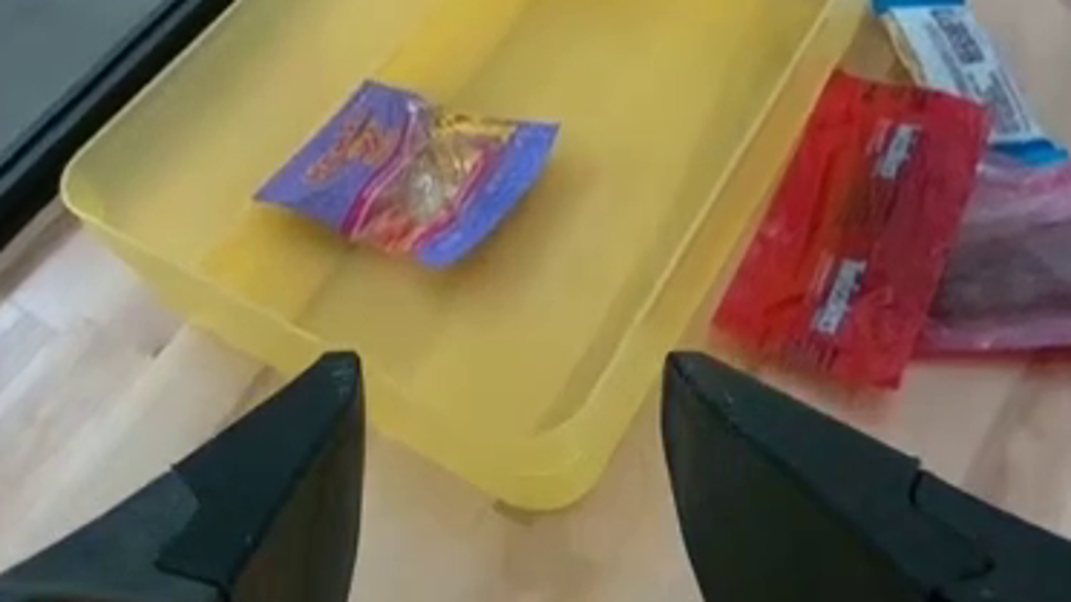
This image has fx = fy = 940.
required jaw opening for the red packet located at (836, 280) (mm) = 53
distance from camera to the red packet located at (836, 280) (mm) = 278
